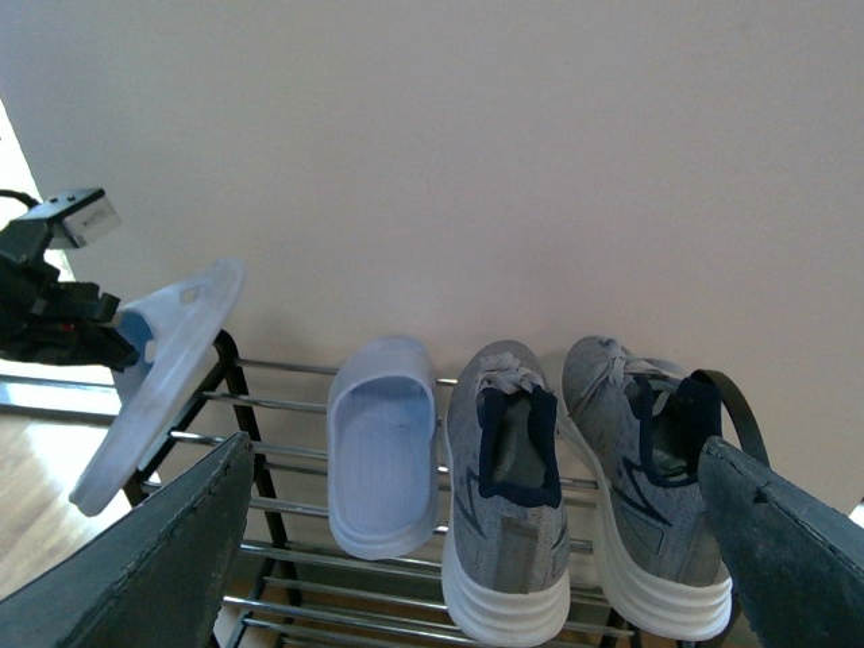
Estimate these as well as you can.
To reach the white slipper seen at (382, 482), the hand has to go left.
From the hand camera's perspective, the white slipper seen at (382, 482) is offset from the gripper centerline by 9 inches down.
